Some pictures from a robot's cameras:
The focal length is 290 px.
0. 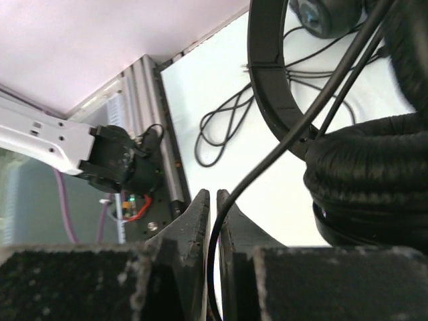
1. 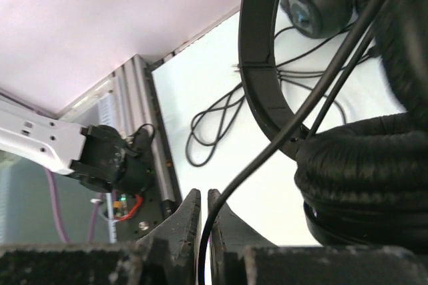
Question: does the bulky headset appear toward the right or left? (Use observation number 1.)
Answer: Right

